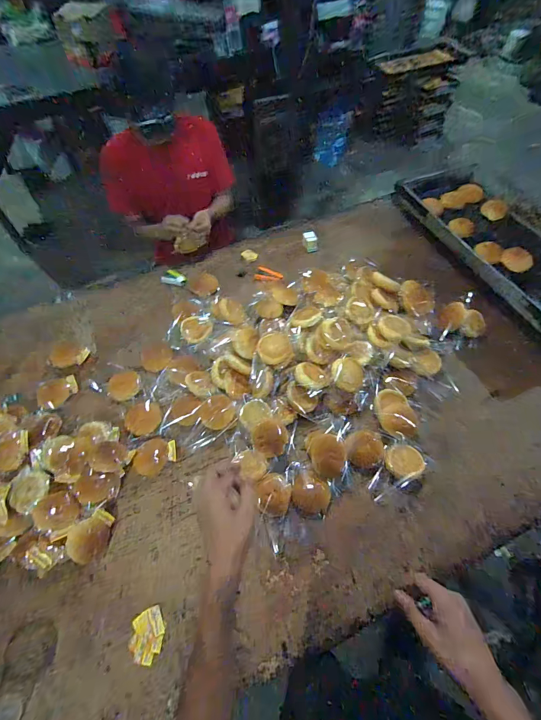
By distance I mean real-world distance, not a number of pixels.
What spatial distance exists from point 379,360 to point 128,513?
759 mm

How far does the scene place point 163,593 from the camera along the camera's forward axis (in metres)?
0.753

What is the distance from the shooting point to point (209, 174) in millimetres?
1363

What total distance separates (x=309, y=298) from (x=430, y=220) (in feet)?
2.322

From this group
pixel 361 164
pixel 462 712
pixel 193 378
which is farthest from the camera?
pixel 361 164

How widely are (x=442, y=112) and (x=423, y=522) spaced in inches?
55.83

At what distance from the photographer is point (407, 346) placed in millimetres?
952

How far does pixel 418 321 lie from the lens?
1001mm

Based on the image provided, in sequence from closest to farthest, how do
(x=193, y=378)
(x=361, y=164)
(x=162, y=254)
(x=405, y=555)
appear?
(x=405, y=555) < (x=193, y=378) < (x=162, y=254) < (x=361, y=164)

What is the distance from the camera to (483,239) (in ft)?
4.402

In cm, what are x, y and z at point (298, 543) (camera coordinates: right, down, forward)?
(6.5, 42.2, 77.9)

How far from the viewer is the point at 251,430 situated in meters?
0.864

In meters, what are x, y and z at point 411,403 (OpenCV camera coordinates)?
(0.391, 0.121, 0.941)

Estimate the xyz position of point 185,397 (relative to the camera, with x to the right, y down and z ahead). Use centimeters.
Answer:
(-24.2, 10.7, 96.7)

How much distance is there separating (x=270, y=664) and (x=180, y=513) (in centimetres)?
35.7

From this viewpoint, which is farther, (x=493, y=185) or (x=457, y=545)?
(x=493, y=185)

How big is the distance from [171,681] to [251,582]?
8.56 inches

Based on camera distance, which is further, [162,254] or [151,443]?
[162,254]

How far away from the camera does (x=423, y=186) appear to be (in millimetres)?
1366

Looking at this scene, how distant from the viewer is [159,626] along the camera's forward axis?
70.2 cm

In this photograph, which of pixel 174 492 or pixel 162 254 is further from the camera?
pixel 162 254

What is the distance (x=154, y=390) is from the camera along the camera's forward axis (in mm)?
970

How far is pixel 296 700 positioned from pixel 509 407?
86.0cm
